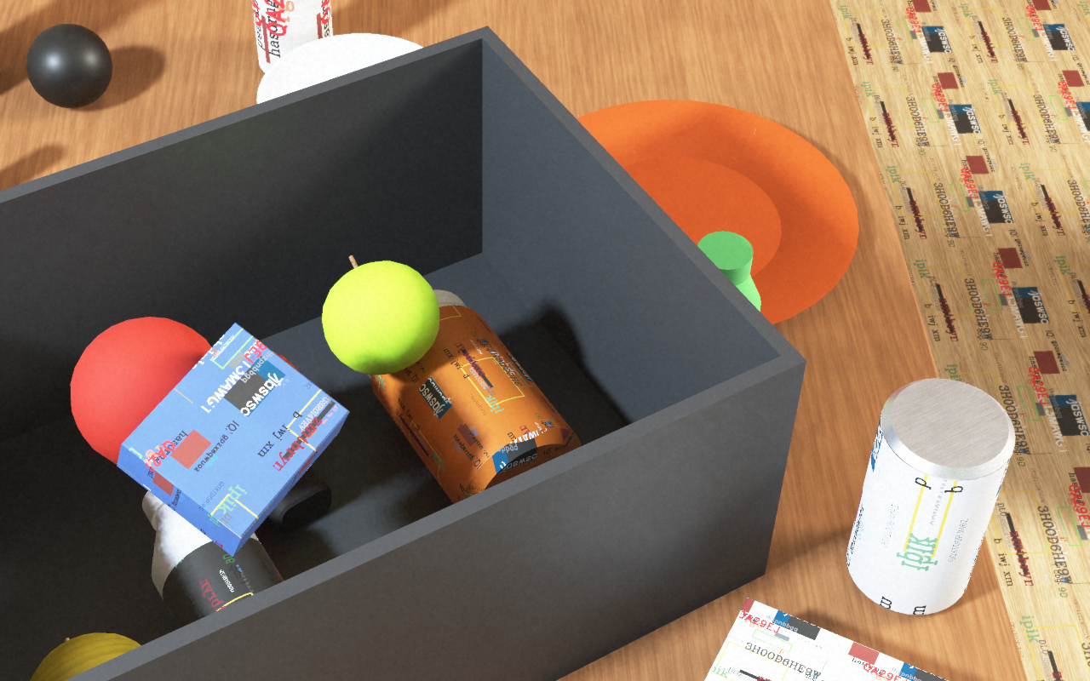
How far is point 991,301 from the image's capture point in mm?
2336

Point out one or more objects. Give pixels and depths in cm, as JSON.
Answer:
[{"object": "ball", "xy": [69, 65], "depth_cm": 116.5}, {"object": "can", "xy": [928, 495], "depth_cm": 85.8}]

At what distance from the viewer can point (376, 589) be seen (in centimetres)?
75.7

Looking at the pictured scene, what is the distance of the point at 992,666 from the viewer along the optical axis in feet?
2.99

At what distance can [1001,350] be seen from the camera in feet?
7.46

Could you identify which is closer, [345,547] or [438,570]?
[438,570]

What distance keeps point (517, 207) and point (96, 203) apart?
24.8cm

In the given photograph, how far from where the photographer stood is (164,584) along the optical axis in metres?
0.88

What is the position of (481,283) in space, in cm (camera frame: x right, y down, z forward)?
(-3.9, -3.6, 109.4)

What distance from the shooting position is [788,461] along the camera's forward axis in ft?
3.29

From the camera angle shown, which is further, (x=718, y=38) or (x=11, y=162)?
(x=718, y=38)

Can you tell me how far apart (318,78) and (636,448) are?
0.51 meters

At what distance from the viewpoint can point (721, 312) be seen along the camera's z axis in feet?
2.83

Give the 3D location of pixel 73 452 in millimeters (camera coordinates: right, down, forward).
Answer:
(-266, 63, 992)

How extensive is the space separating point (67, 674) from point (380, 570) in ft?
0.58

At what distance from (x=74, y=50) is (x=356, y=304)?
37.9 centimetres

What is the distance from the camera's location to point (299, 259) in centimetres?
102.8

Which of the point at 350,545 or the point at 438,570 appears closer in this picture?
the point at 438,570
